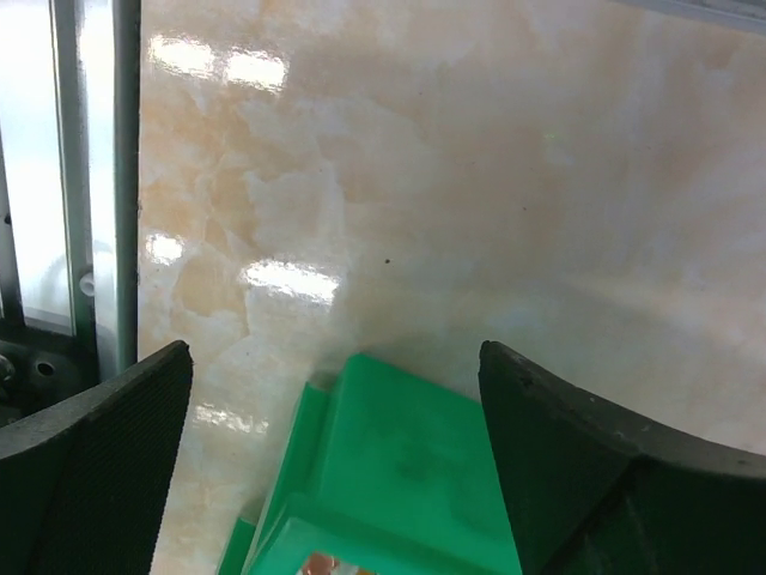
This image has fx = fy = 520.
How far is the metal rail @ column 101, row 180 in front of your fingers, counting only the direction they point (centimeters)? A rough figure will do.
I'd say 5 cm.
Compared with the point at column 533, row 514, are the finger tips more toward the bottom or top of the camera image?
The finger tips are closer to the top edge than the point at column 533, row 514.
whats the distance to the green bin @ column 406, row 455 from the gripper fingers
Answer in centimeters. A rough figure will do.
Looks like 4 cm.
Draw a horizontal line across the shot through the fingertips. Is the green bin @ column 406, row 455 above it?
No.
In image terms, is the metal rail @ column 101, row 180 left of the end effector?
yes
